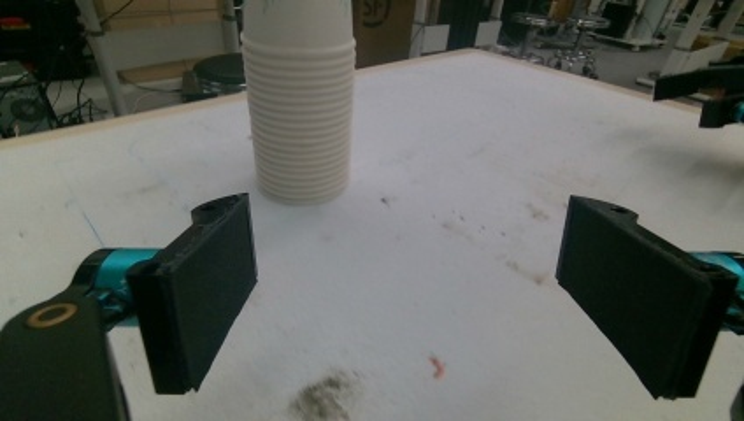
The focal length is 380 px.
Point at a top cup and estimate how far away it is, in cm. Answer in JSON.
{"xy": [290, 23], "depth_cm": 20.9}
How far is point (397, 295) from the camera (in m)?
0.212
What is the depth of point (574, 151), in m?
0.388
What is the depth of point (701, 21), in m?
2.064
